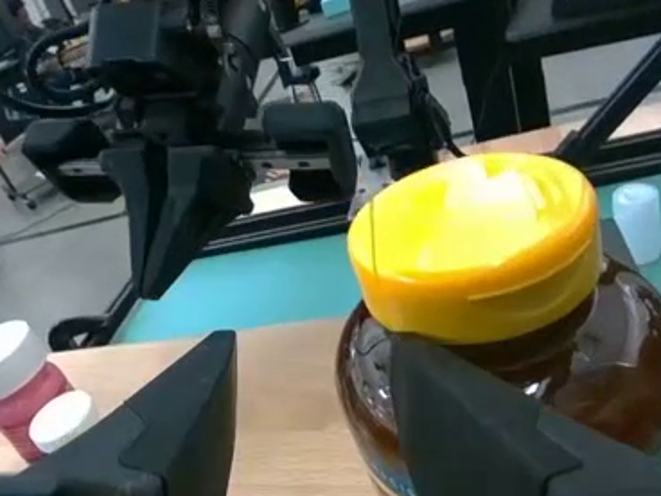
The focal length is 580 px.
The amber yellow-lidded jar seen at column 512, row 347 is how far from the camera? 10.2 cm
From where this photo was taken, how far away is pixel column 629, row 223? 49.7 cm
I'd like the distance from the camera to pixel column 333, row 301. 58.3 cm
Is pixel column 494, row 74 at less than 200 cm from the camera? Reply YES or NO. YES
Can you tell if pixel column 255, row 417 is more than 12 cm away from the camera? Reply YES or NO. YES
